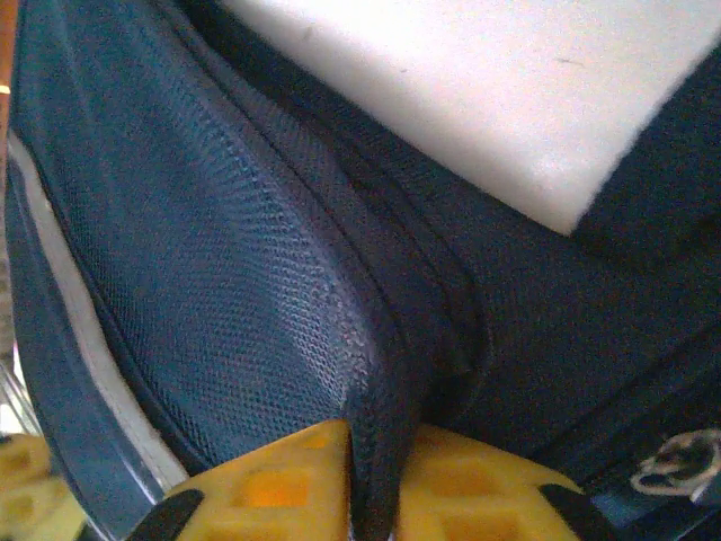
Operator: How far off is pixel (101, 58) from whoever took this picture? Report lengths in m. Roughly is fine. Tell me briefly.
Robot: The range from the camera to pixel (101, 58) is 0.15 meters.
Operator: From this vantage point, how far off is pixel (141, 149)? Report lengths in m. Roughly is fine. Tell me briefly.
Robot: The photo places pixel (141, 149) at a depth of 0.14 meters.
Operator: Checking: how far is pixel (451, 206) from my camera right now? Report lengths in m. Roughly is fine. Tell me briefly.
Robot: The camera's distance to pixel (451, 206) comes out to 0.10 meters.
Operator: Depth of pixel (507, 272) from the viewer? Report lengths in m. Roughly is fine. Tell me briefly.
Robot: Along the camera's viewing axis, pixel (507, 272) is 0.09 meters out.
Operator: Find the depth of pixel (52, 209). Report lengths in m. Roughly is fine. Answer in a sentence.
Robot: Relative to the camera, pixel (52, 209) sits at a depth of 0.17 meters.
